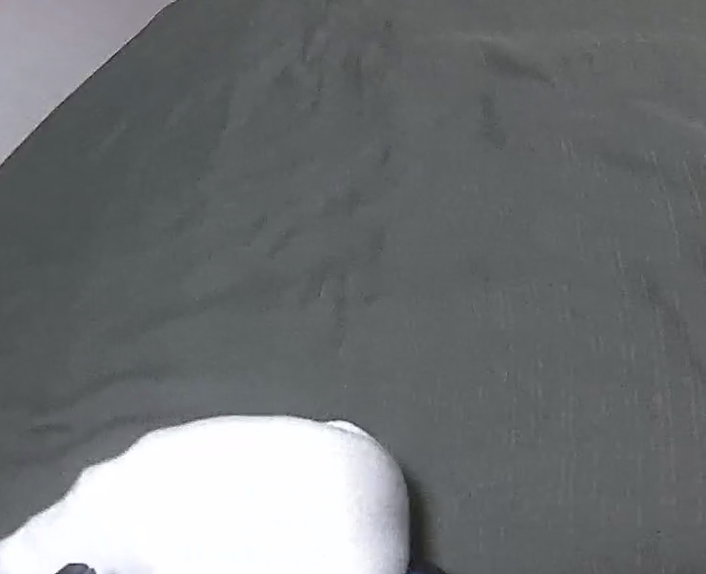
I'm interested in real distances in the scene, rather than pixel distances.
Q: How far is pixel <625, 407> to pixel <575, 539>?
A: 1.2 inches
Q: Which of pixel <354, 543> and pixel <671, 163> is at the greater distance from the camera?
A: pixel <671, 163>
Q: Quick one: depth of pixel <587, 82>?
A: 8.2 inches
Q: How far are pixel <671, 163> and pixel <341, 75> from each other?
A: 6.7 inches
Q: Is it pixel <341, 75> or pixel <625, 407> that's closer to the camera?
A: pixel <625, 407>
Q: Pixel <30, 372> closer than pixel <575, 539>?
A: nope
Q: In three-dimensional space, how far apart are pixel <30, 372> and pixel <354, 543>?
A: 12.9 inches
